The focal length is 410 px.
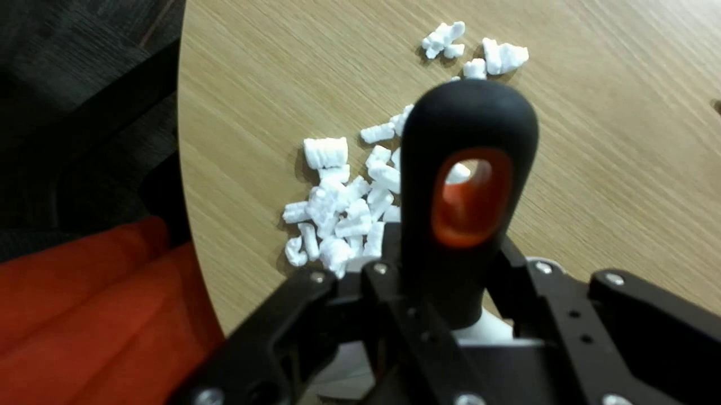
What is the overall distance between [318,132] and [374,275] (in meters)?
0.215

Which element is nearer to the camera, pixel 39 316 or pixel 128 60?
pixel 39 316

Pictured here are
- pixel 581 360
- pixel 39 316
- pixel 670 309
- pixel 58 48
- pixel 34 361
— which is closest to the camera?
pixel 581 360

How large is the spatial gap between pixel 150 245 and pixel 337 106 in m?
0.257

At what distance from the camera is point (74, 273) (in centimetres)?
33.0

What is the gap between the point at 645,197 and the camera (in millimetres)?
337

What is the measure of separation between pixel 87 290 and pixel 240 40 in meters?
0.227

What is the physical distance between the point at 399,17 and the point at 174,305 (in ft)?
0.949

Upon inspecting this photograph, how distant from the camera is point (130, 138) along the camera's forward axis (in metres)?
1.055

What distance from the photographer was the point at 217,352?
0.090 metres

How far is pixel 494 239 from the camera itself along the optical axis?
0.424ft

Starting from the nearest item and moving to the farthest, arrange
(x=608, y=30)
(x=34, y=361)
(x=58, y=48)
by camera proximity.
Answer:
(x=34, y=361) < (x=608, y=30) < (x=58, y=48)

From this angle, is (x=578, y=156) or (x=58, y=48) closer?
(x=578, y=156)

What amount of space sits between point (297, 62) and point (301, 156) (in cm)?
7.0

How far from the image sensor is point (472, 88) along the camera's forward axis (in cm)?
10.1

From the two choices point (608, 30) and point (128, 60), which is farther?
point (128, 60)

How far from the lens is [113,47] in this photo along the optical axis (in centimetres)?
104.8

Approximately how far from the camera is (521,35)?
1.042 ft

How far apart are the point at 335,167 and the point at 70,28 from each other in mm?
1108

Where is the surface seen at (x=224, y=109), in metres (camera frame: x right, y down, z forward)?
(-0.106, -0.072, 0.313)

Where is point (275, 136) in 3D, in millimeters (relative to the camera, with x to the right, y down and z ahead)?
(-69, -52, 317)

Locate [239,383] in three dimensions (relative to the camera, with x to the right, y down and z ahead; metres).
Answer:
(-0.025, 0.035, 0.082)

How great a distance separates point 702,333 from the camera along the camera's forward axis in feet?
0.315
